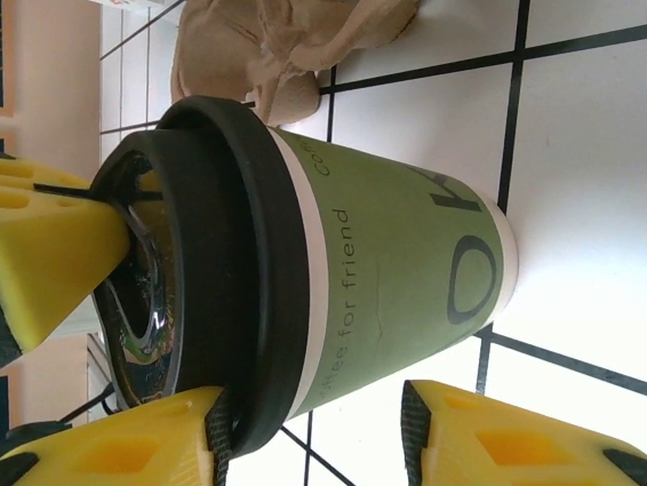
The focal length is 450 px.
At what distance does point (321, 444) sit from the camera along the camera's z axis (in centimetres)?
24.8

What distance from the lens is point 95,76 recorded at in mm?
627

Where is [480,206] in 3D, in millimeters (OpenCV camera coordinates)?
(52, -12, 150)

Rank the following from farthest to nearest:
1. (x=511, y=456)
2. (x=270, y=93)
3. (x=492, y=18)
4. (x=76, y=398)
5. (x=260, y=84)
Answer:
1. (x=76, y=398)
2. (x=260, y=84)
3. (x=270, y=93)
4. (x=492, y=18)
5. (x=511, y=456)

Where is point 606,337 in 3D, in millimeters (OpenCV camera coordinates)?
(85, 29, 139)

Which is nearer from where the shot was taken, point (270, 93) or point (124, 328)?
point (124, 328)

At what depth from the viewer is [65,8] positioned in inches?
24.72

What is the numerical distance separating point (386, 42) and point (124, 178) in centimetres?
13.2

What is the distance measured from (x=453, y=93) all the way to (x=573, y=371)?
0.354 feet

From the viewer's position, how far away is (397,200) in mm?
114

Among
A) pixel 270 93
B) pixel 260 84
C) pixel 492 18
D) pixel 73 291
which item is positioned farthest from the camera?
pixel 260 84

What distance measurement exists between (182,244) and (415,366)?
14.3 cm

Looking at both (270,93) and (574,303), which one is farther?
(270,93)

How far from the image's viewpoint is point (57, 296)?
108mm

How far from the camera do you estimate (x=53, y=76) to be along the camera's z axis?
24.86 inches

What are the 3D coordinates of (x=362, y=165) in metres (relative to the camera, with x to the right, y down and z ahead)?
(0.010, -0.020, 0.115)

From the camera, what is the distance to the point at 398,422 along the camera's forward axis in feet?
0.67

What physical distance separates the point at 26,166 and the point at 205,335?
9.2 centimetres

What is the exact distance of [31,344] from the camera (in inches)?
4.13

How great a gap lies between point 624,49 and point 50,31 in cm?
72.6

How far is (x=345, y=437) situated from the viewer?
0.23m

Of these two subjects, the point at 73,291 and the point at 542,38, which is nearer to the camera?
the point at 73,291

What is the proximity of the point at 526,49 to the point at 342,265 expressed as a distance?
4.48 inches
